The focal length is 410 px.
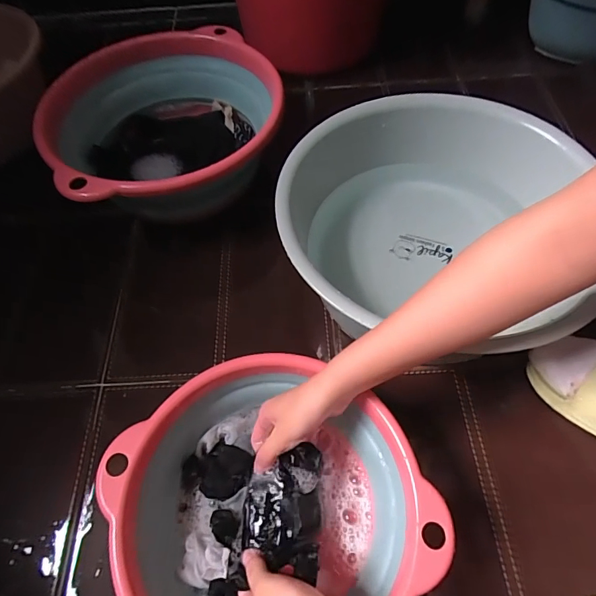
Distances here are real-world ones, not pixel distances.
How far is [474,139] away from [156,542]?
635mm

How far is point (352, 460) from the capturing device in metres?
0.456

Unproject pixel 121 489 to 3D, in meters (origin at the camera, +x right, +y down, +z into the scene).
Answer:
(-0.157, 0.171, 0.365)

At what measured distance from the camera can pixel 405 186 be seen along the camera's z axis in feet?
2.112

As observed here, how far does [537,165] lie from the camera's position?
561 mm

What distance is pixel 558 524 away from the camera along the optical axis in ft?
1.557

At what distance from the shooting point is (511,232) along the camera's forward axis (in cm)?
29.7

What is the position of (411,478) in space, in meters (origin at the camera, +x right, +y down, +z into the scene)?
(0.101, 0.161, 0.364)

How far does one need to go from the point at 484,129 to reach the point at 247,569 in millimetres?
605

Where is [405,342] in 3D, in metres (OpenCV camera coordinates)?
(0.087, 0.036, 0.333)

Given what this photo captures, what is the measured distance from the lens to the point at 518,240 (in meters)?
0.292

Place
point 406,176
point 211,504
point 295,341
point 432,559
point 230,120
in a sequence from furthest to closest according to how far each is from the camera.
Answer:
point 295,341 > point 230,120 > point 406,176 > point 211,504 > point 432,559

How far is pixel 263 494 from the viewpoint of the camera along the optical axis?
0.384 metres

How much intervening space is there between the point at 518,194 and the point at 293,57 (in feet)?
2.349

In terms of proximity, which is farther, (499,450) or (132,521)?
(499,450)

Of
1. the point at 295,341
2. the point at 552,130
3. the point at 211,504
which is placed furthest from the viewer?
the point at 295,341

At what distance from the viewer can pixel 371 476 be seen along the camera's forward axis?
0.412 meters

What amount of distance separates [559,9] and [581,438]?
785mm

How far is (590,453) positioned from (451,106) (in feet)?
1.589

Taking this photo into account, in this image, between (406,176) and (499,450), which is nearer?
(499,450)

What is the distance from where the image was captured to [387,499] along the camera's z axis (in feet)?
1.285

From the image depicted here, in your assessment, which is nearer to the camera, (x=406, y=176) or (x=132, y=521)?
(x=132, y=521)

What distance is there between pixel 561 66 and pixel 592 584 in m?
0.903
